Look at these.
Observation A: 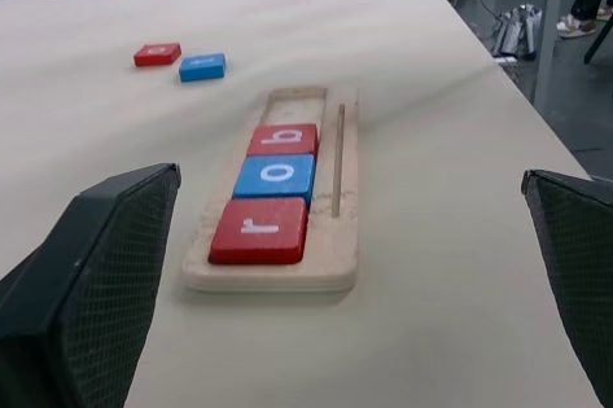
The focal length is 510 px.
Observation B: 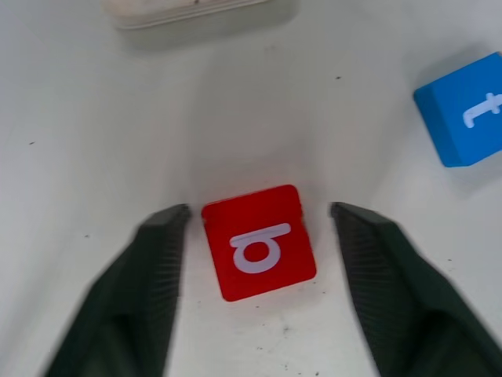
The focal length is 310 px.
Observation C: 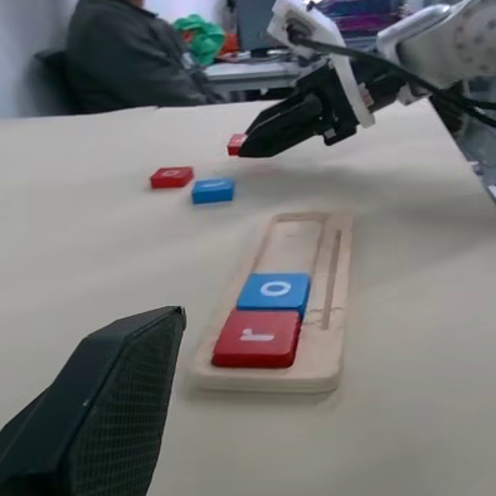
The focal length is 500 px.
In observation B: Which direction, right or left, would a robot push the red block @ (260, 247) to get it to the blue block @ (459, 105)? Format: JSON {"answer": "right"}
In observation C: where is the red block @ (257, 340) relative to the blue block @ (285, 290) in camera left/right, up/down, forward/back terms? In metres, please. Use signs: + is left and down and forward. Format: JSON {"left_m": 0.009, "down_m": 0.020, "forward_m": -0.030}
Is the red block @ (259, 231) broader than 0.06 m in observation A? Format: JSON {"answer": false}
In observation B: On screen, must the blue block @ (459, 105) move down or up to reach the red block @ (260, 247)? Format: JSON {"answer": "down"}
